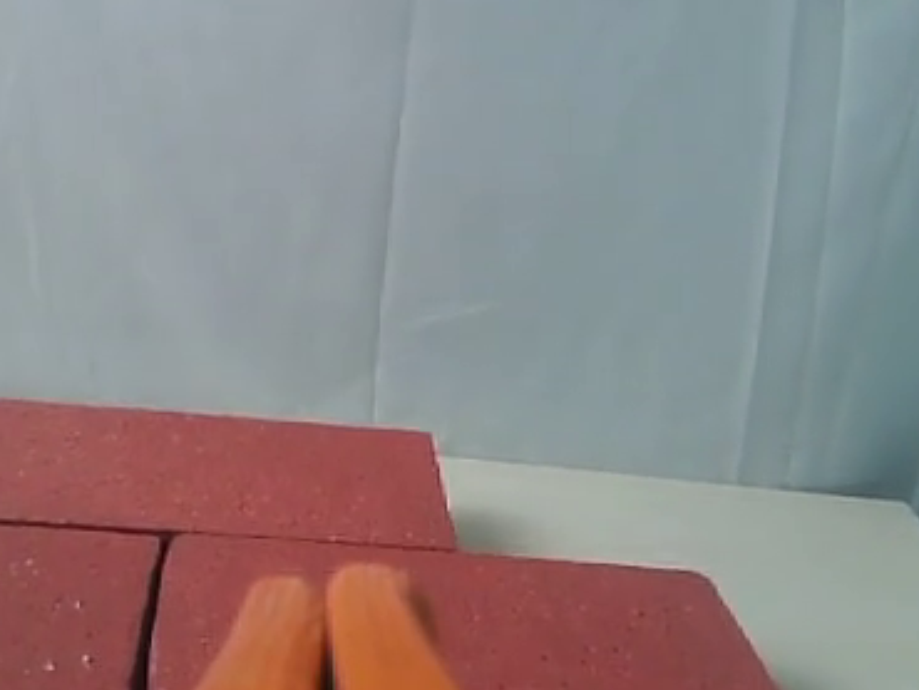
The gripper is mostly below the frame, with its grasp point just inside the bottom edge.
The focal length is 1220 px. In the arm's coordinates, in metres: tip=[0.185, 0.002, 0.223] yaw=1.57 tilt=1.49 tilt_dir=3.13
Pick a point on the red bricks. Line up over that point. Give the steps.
Red bricks: pixel (465, 644)
Spot straight below the gripper: below the image
Error right in the image ≈ 0.071 m
Error up in the image ≈ 0.268 m
Image right, in the arm's axes = (cos(yaw), sin(yaw)) = (cos(1.57), sin(1.57)) = (0.001, 1.000)
Image up, in the arm's axes = (-sin(yaw), cos(yaw)) = (-1.000, 0.001)
Move = error right × image right + error up × image up = 0.071 × (0.001, 1.000) + 0.268 × (-1.000, 0.001) = (-0.268, 0.071) m
Target = tip + move = (0.185, 0.002) + (-0.268, 0.071) = (-0.083, 0.073) m
Length of the move = √((-0.268)² + 0.071²) = 0.277 m
Lined up before the move (within 0.02 m)? 0.277 ≥ 0.02, so no
